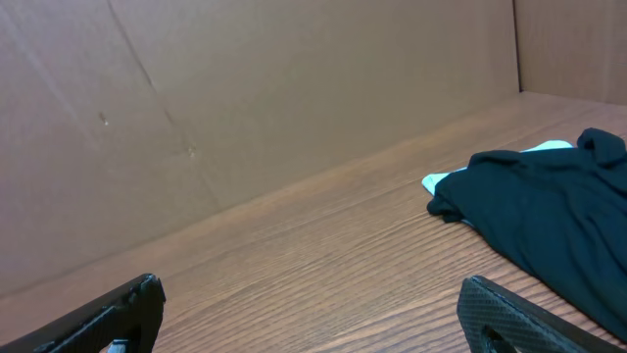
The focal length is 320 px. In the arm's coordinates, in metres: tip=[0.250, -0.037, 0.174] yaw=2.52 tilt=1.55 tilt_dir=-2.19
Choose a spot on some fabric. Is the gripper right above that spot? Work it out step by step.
Fabric: pixel (541, 199)
Where the gripper would land: below the image
Error right in the image ~ 0.182 m
Error up in the image ~ 0.193 m
Image right, in the arm's axes = (cos(yaw), sin(yaw)) = (cos(2.52), sin(2.52)) = (-0.813, 0.582)
Image up, in the arm's axes = (-sin(yaw), cos(yaw)) = (-0.582, -0.813)
Move = error right * image right + error up * image up = 0.182 * (-0.813, 0.582) + 0.193 * (-0.582, -0.813) = (-0.260, -0.051) m
New position = tip + move = (0.250, -0.037) + (-0.260, -0.051) = (-0.010, -0.088) m
Distance to move = sqrt((-0.260)**2 + (-0.051)**2) = 0.265 m
Lined up (within 0.02 m)? 0.265 >= 0.02, so no
